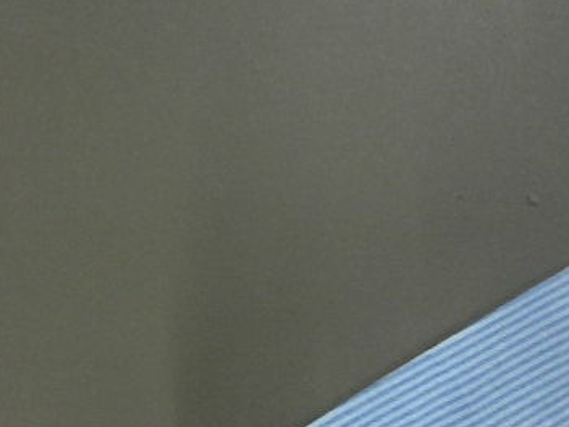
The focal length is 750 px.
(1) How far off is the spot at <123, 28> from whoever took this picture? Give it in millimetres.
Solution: approximately 186 mm
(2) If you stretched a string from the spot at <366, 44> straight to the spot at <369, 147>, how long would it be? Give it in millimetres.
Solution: approximately 27 mm
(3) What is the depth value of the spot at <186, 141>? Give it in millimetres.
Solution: approximately 187 mm
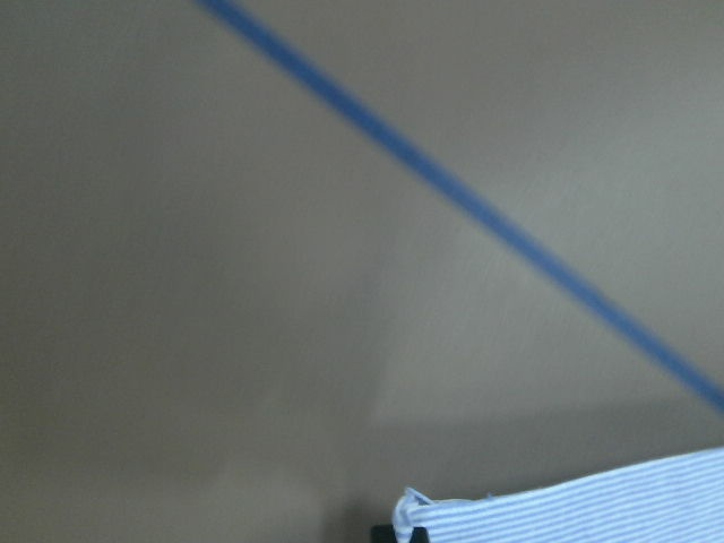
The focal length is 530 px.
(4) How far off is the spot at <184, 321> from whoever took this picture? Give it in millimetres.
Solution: approximately 183 mm
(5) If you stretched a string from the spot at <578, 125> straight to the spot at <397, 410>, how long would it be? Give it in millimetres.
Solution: approximately 152 mm
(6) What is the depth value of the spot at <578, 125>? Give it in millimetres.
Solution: approximately 239 mm
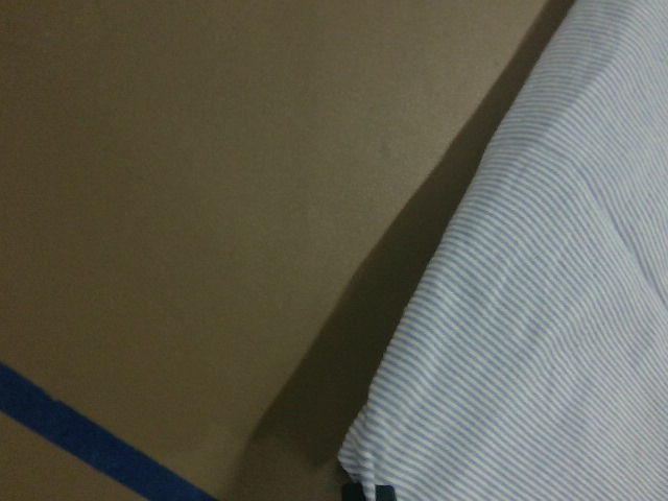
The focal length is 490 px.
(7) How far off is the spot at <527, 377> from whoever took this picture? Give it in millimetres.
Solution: approximately 179 mm
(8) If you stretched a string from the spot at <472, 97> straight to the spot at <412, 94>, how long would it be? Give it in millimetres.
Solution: approximately 27 mm
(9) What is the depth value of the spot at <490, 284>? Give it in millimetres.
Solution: approximately 173 mm
